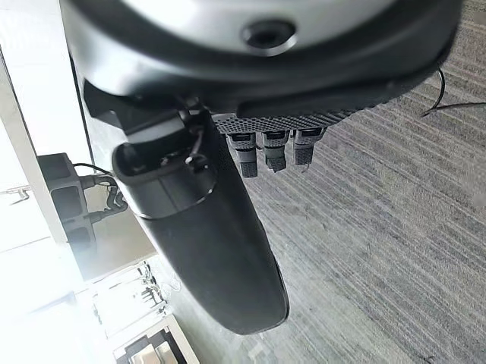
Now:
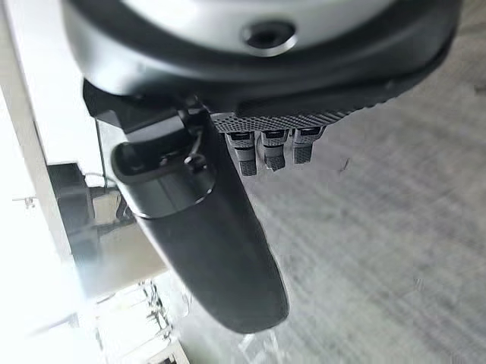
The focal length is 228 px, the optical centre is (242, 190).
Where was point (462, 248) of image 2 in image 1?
[392, 240]
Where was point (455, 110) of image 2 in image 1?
[390, 129]
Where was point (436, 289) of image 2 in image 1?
[373, 271]
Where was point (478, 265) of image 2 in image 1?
[404, 254]
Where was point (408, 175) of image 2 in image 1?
[355, 180]
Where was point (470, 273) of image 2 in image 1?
[398, 259]
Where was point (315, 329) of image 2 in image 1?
hidden
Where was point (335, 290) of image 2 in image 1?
[300, 271]
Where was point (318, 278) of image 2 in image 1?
[287, 261]
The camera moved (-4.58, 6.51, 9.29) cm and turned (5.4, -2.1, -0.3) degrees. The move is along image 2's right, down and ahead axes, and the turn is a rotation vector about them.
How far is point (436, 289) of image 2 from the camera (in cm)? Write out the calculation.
In image 1: (373, 271)
Lens distortion: small
Without the rotation = (373, 271) rotated by (-5.4, 2.1, 0.3) degrees = (389, 299)
Shift in x = 389 - 436 = -47 px
Pixels from centre = 389 - 242 = 147 px
Depth = (focal length × move right - pixels from centre × move ahead) / shift = (228 × (-4.58) - 147 × 9.29) / (-47) = (-1044.24 - 1365.63) / (-47) = -2409.87 / (-47) = 51.3 cm
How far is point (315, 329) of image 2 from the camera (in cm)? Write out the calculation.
In image 1: hidden, so can't triangulate
Depth ≈ 80.1 cm
